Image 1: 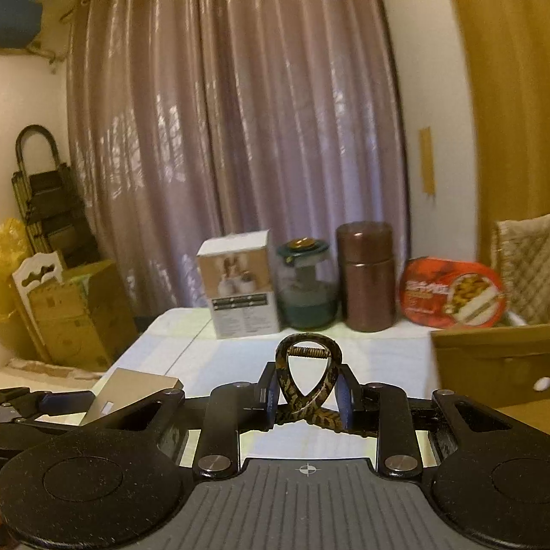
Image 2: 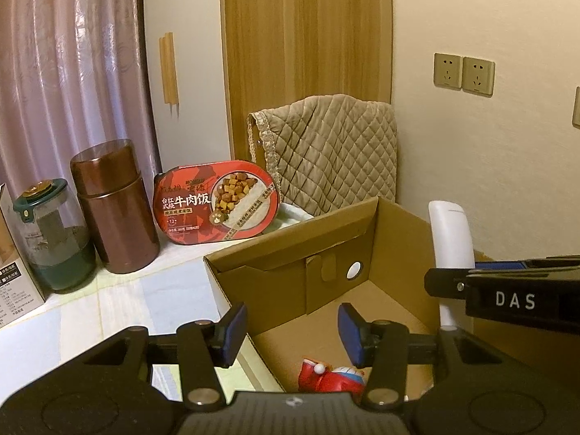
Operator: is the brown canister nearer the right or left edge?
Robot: left
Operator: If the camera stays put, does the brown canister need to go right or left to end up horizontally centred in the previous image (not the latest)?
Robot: left
